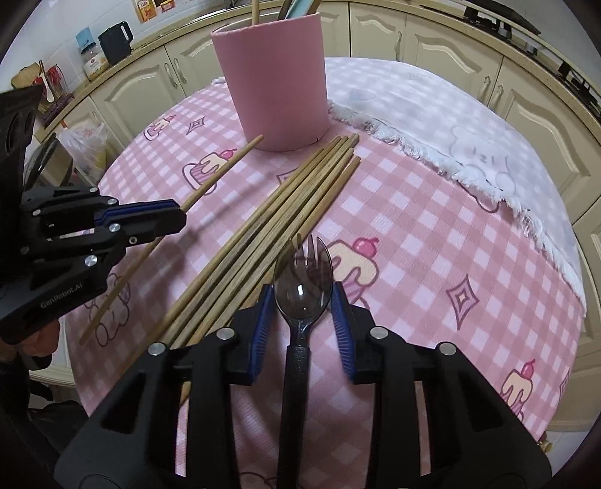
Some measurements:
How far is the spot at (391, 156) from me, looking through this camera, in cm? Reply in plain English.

The z-distance from the camera to the spot at (391, 156) is 17.2 centimetres.

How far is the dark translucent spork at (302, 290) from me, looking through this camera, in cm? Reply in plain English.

The z-distance from the camera to the dark translucent spork at (302, 290) is 12.4 centimetres.

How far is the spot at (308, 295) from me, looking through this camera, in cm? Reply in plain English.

The z-distance from the camera to the spot at (308, 295) is 12.2 centimetres.

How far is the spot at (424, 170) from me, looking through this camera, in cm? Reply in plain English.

The z-distance from the camera to the spot at (424, 170) is 16.2 centimetres.

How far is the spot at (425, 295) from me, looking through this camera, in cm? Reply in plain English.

The z-distance from the camera to the spot at (425, 295) is 11.8 centimetres.

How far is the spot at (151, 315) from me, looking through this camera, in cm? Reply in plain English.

The z-distance from the camera to the spot at (151, 315) is 12.9 centimetres.

